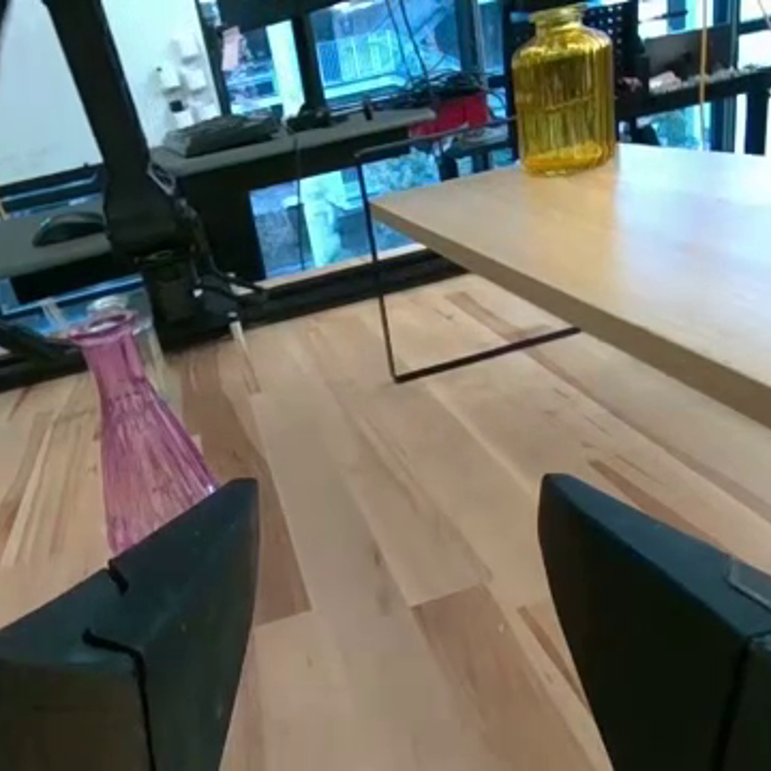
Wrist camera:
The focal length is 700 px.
**The gripper tips — how far from the yellow vase at (564, 61)?
(A) 26.8 cm
(B) 39.8 cm**
B

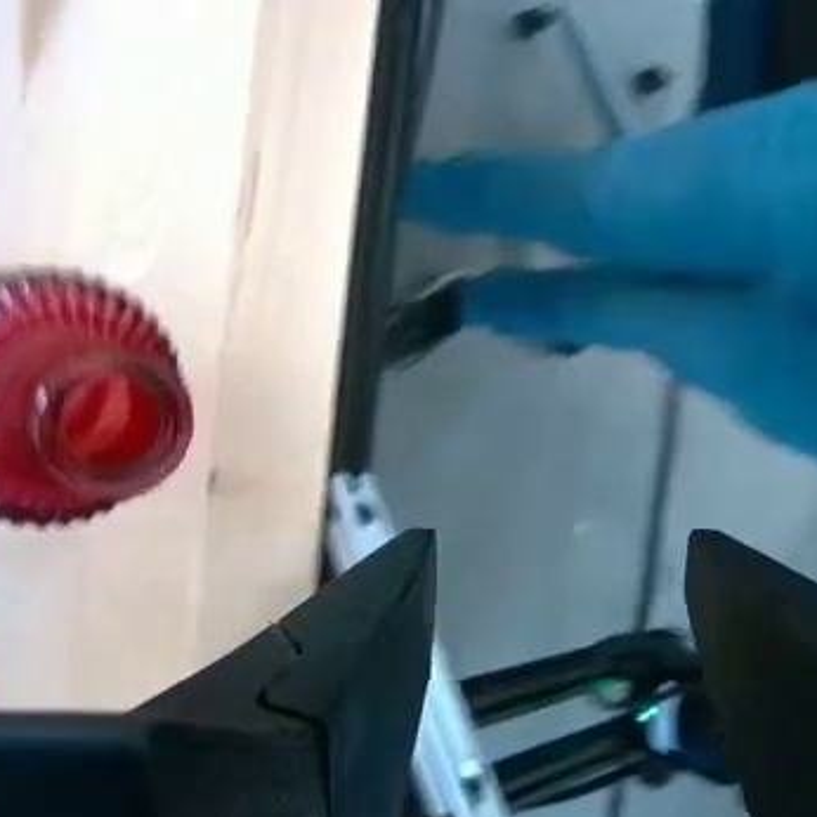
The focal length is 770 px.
**The gripper tips — how far from the red vase at (50, 414)?
(A) 2.4 cm
(B) 22.3 cm
(C) 10.6 cm
(D) 5.1 cm**
C

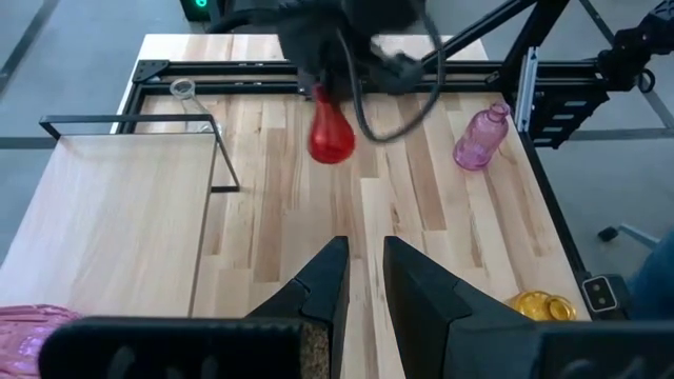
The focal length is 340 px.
**The gripper tips — how far from the red vase at (331, 145)?
(A) 34.8 cm
(B) 125.5 cm
(C) 81.8 cm
(D) 53.4 cm**
A

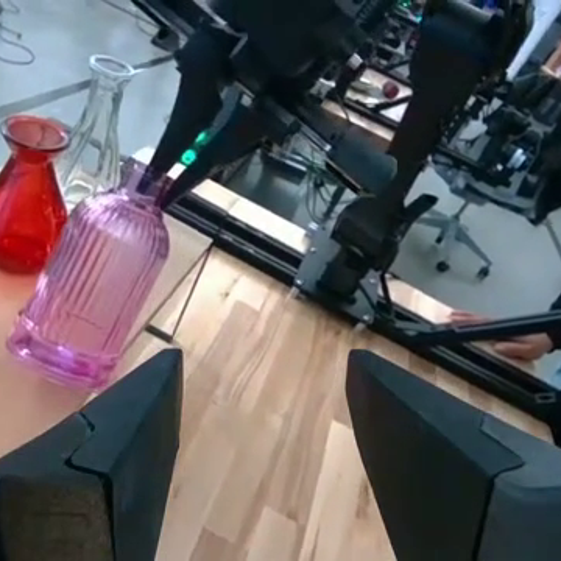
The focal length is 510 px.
**The gripper tips — how far from the red vase at (21, 212)?
(A) 46.9 cm
(B) 78.0 cm
(C) 17.0 cm
(D) 28.2 cm**
D

